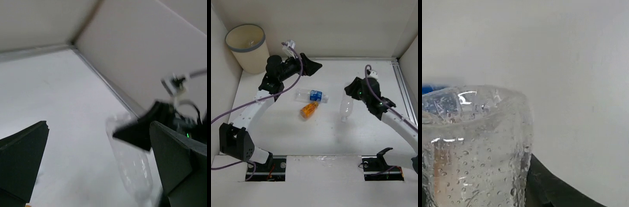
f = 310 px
Of point column 502, row 15 and point column 576, row 86, the one in front from the camera's view is point column 576, row 86.
The segment joining point column 557, row 171 and point column 502, row 15 has a length of 20 cm.
In this image, the depth of point column 486, row 63 is roughly 39 cm.
Point column 573, row 5 lies at roughly 36 cm from the camera.
Point column 557, row 171 lies at roughly 33 cm from the camera.
Looking through the camera, point column 442, row 29 is about 43 cm away.
Point column 441, row 6 sits 44 cm from the camera.
The direct distance between point column 441, row 6 and point column 442, row 29 works out to 4 cm.
